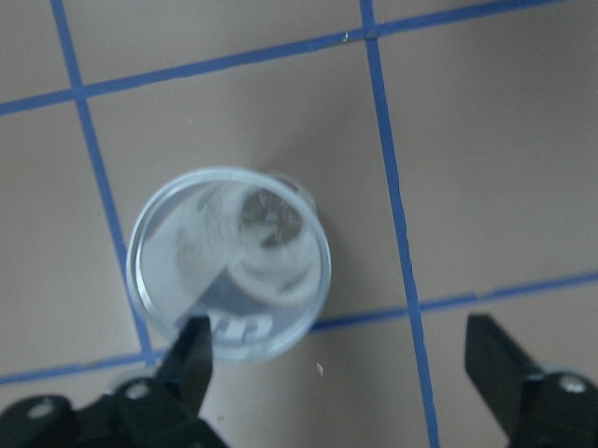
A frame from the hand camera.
The range from the camera to the surface at x=79, y=95 is 353 millimeters.
The direct distance between the surface at x=544, y=290 and the surface at x=495, y=43 works out to 209 millimeters.
Along the camera's viewing axis, the surface at x=23, y=341 is 381 millimeters out.
Straight-line distance, the surface at x=79, y=95 to the surface at x=521, y=143: 361 millimeters.
The distance between the lens and the surface at x=390, y=168 is 359 millimeters.
From the viewpoint of this photo, the surface at x=495, y=43 is 346 millimeters away.
By my estimate, the surface at x=91, y=134 is 357 millimeters from the camera.
Straight-line distance, the surface at x=91, y=134 to the surface at x=390, y=168: 246 millimeters.
